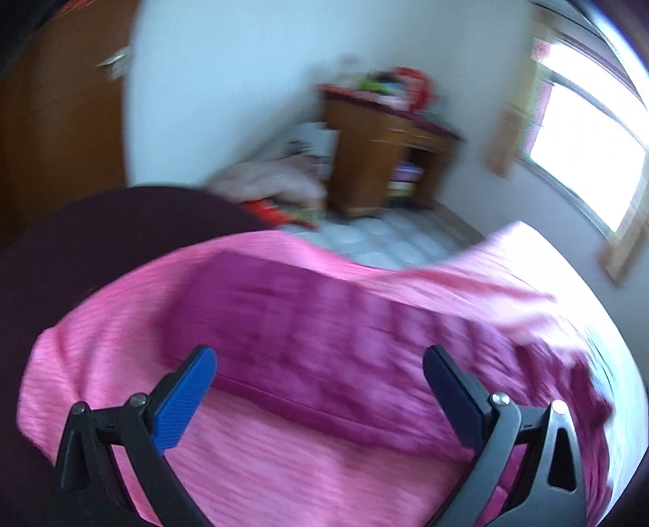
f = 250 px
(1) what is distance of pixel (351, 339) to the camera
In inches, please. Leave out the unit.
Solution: 8.4
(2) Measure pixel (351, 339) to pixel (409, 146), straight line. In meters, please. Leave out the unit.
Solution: 1.497
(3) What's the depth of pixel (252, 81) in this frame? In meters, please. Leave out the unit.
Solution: 1.035
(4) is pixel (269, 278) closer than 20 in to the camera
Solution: yep
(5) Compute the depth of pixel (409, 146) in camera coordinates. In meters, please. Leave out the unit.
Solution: 1.314
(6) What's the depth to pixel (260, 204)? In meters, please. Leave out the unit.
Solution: 1.293
